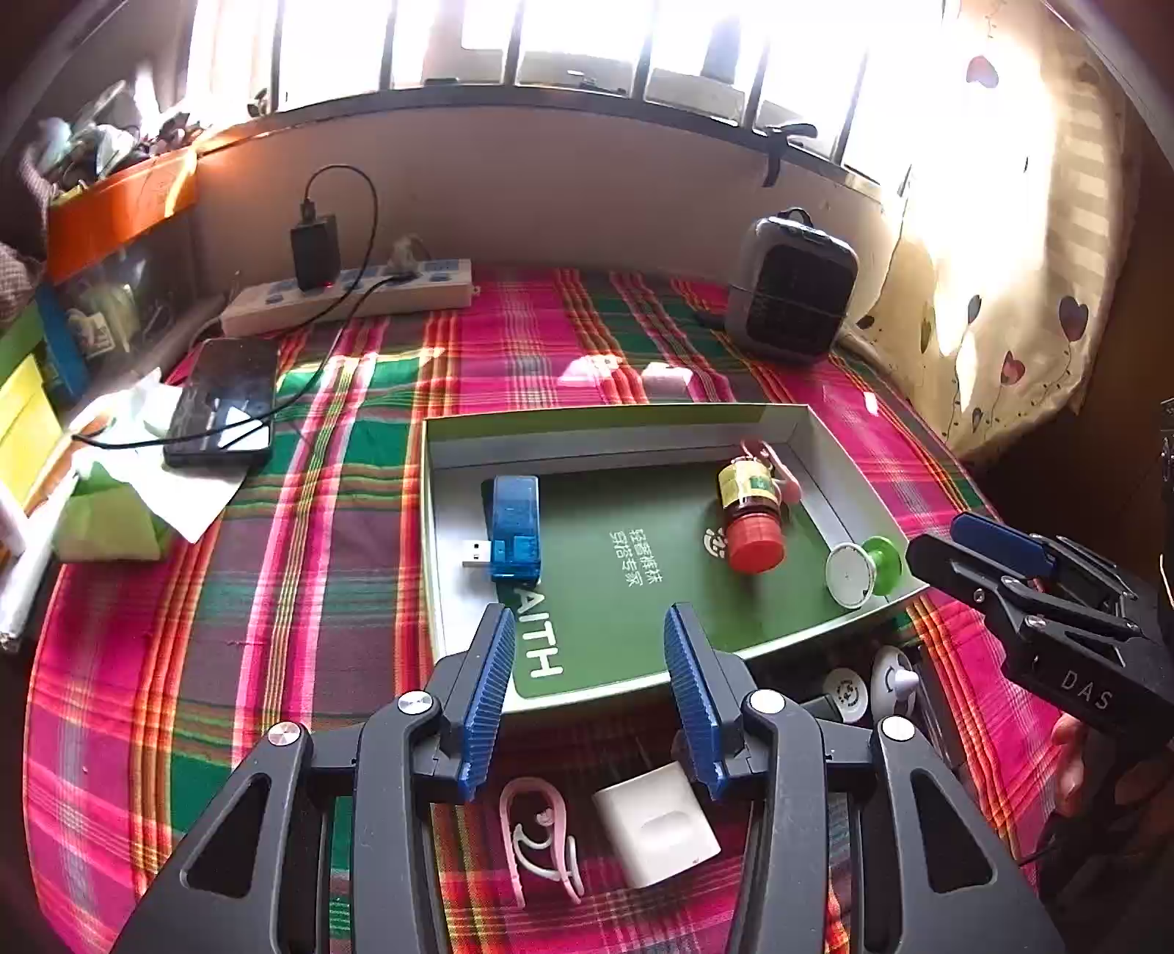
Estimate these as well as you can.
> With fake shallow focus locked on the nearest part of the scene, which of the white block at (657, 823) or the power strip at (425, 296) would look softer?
the power strip
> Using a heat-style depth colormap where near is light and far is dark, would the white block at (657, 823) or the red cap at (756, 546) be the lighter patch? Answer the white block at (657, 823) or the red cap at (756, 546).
the white block
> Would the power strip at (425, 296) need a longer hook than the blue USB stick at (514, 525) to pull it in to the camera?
yes
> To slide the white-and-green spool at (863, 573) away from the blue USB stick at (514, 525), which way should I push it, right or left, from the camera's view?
right
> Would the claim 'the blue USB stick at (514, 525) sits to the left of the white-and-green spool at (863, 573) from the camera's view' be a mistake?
no
